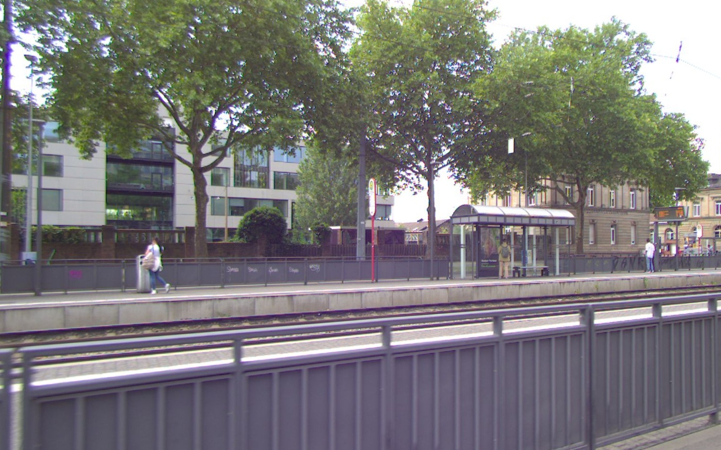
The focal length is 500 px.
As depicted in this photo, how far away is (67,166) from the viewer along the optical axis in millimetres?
61166

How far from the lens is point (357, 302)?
46.5ft

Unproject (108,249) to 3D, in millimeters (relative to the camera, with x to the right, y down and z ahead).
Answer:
(-15208, 1461, 31809)

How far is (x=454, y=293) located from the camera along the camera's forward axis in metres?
15.7

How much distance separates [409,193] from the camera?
37733mm

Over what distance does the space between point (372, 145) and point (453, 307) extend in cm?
2085

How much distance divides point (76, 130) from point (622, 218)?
51218 millimetres

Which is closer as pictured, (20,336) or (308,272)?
(20,336)

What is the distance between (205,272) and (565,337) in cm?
1257

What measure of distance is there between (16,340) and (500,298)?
12.1m

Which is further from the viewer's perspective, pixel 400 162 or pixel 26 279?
pixel 400 162

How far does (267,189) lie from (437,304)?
59506 millimetres

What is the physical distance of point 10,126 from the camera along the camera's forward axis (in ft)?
85.4

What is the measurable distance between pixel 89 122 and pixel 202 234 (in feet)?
28.1

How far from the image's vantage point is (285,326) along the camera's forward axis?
10780 mm

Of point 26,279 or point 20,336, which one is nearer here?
point 20,336

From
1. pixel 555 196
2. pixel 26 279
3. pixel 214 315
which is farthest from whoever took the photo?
pixel 555 196

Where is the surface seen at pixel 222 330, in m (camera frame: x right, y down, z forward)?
(-2.73, 2.01, 10.21)

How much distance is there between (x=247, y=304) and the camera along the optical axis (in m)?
12.8

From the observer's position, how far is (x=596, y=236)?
51.7 m

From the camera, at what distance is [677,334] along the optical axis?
346cm

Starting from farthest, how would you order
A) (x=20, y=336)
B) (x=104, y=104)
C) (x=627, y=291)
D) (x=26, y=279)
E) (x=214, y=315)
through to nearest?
(x=104, y=104) > (x=627, y=291) > (x=26, y=279) > (x=214, y=315) > (x=20, y=336)

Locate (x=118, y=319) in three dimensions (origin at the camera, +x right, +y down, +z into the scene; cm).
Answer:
(-533, 202, 1155)
